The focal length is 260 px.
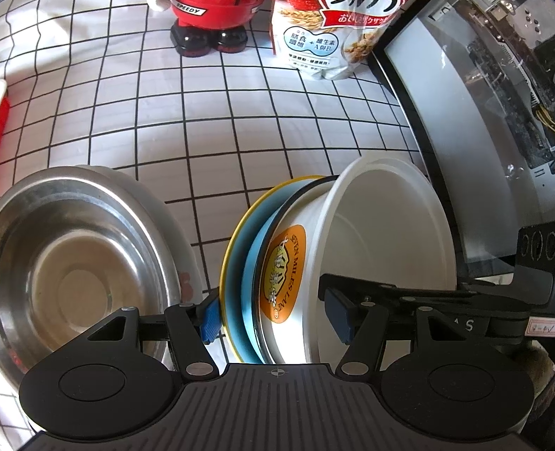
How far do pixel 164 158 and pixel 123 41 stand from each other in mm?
183

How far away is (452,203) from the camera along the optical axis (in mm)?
274

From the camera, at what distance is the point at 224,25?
208mm

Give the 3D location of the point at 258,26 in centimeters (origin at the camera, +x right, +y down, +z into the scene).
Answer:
(-2.6, -27.5, 28.9)

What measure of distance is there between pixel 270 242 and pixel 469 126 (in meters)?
0.281

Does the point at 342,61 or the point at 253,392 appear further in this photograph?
the point at 342,61

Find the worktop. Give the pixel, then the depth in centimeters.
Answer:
[276,137], 25.9 centimeters

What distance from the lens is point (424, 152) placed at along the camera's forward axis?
295 millimetres

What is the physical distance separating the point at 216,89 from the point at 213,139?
0.064 metres

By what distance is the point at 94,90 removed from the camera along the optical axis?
20.3 cm

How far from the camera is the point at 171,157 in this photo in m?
0.219

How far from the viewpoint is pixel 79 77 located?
0.198 m

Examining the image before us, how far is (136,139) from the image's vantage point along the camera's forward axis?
211 mm

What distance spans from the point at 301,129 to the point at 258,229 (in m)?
0.178

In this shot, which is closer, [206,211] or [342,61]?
[206,211]

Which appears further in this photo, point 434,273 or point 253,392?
point 434,273

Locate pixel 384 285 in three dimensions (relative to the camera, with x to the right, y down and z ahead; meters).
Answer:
(0.060, 0.033, 0.137)

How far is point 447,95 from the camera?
24.8 centimetres
